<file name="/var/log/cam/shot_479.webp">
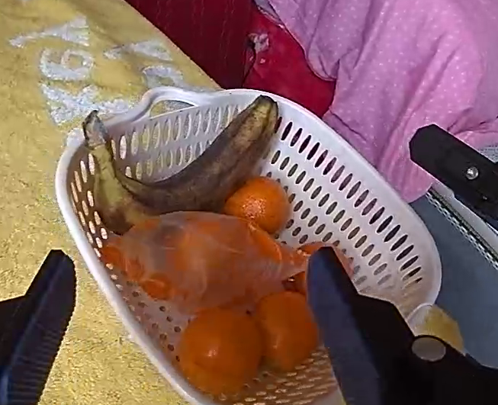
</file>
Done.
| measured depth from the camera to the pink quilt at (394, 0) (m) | 0.998 |
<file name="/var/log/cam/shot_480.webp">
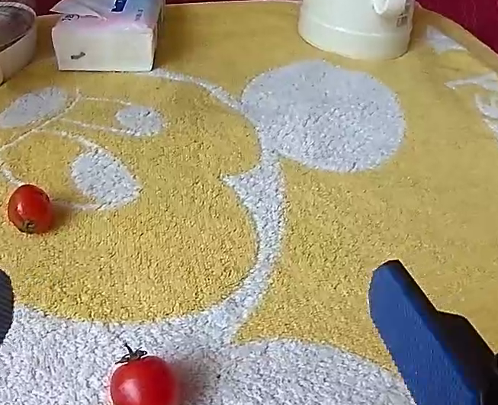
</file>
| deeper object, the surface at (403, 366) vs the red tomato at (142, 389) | red tomato at (142, 389) |
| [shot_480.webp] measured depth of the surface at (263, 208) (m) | 0.288 |
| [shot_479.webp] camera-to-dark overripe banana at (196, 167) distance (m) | 0.261 |
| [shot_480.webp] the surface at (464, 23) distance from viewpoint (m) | 0.980 |
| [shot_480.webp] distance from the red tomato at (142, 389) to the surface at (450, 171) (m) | 0.256 |
